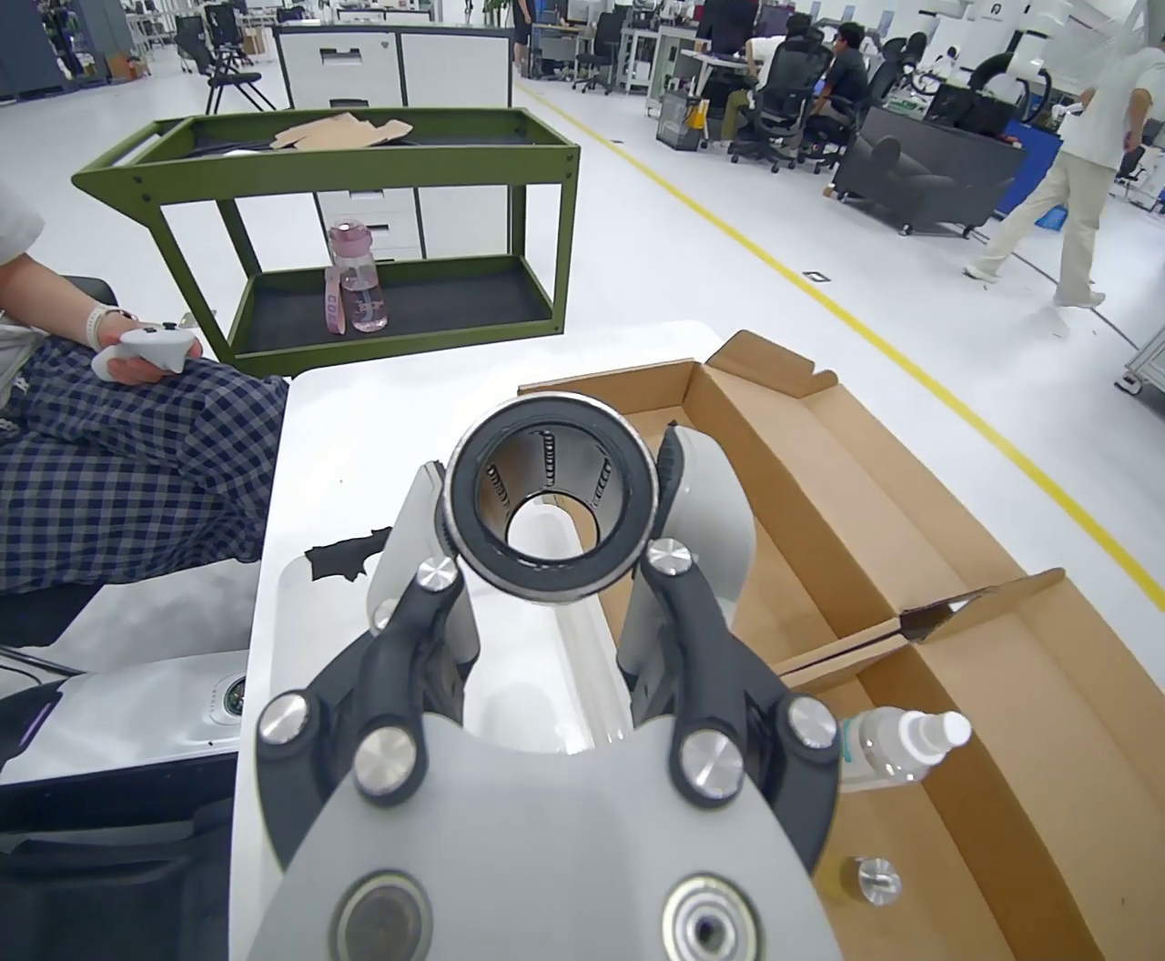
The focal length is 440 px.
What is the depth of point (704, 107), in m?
3.861
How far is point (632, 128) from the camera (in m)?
4.475
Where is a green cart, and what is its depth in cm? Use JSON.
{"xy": [450, 301], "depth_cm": 105.0}
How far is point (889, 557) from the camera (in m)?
0.359
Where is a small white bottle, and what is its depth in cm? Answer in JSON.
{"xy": [887, 745], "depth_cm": 21.6}
